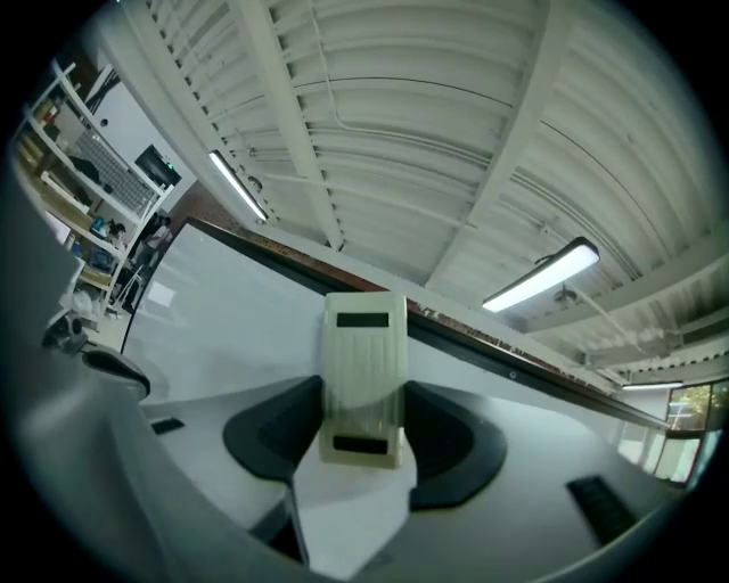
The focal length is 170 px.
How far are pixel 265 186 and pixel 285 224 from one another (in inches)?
39.41

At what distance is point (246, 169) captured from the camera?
2.023 meters

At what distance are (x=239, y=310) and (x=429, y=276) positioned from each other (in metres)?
2.602

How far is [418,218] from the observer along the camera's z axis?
1.631m

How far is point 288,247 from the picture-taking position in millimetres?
2887

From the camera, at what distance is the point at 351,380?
0.094 metres

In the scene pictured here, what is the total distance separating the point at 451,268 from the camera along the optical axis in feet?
6.641

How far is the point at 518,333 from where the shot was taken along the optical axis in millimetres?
2048

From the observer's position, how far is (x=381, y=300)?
0.106 m

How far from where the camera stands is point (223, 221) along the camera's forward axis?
11.598ft

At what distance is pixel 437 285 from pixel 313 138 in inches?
90.66

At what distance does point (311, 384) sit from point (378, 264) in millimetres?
2728

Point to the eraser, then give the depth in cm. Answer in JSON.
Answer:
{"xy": [366, 375], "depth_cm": 9.4}

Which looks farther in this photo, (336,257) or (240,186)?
(336,257)

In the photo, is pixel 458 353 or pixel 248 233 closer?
pixel 458 353

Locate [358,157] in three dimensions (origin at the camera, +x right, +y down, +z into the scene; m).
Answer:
(-0.027, -1.136, 1.296)

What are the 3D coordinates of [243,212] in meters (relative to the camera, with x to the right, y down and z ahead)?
(-2.377, -1.520, 2.915)

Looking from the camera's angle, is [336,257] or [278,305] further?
[336,257]
